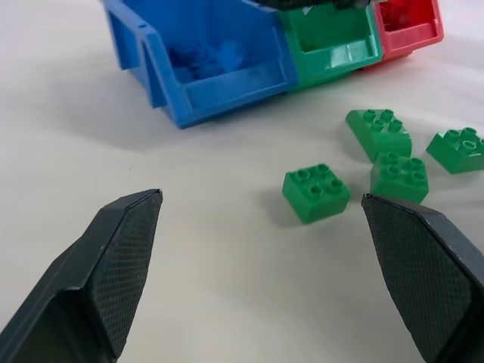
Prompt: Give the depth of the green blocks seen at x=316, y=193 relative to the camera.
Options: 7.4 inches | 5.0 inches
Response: 7.4 inches

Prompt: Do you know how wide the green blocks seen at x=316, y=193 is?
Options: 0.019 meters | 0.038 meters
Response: 0.038 meters

